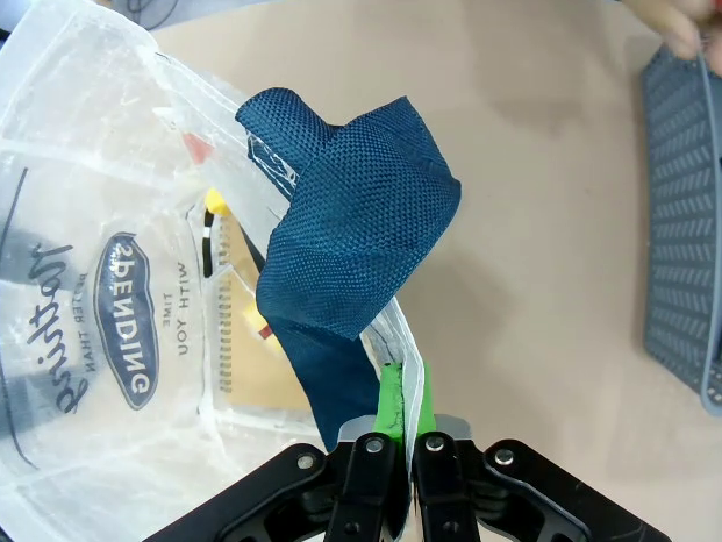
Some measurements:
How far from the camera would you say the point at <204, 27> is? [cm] 40.6 cm
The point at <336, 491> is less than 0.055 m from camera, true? No
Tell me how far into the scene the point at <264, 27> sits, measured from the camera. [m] 0.393 m
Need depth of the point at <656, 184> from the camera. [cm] 28.9 cm
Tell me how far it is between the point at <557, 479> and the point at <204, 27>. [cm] 51.4 cm
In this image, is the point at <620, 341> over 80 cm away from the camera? No
